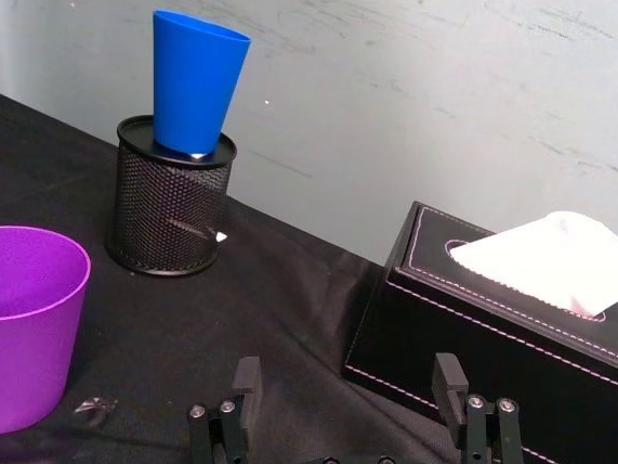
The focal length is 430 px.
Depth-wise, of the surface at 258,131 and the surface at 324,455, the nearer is the surface at 324,455.
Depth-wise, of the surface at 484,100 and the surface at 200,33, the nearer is the surface at 200,33.
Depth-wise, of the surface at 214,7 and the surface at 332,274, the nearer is the surface at 332,274.
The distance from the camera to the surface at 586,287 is 10 inches.
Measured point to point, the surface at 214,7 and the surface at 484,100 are 17 inches apart.
